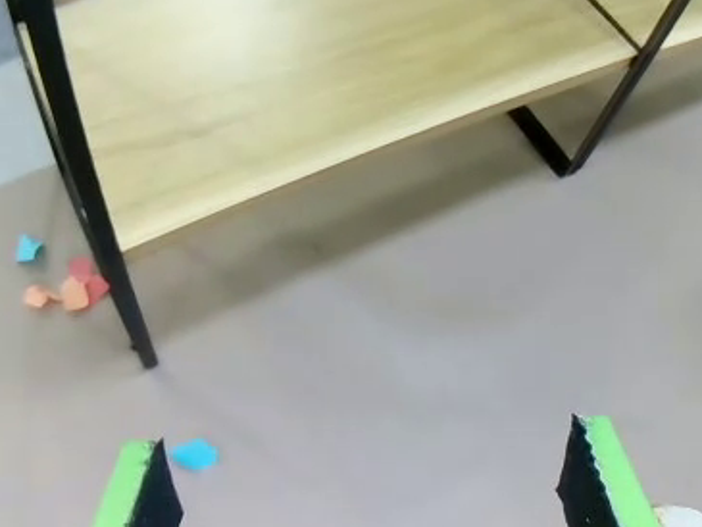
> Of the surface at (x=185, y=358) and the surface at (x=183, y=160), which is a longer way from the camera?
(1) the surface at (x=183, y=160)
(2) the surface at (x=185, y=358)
(2)
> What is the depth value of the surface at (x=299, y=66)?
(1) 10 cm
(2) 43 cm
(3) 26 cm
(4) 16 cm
(2)
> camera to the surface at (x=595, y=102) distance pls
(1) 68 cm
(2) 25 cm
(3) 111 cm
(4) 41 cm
(1)
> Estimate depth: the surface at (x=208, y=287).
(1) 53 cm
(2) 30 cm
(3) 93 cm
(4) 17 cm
(1)
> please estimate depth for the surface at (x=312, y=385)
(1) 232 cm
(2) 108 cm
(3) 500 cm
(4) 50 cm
(4)
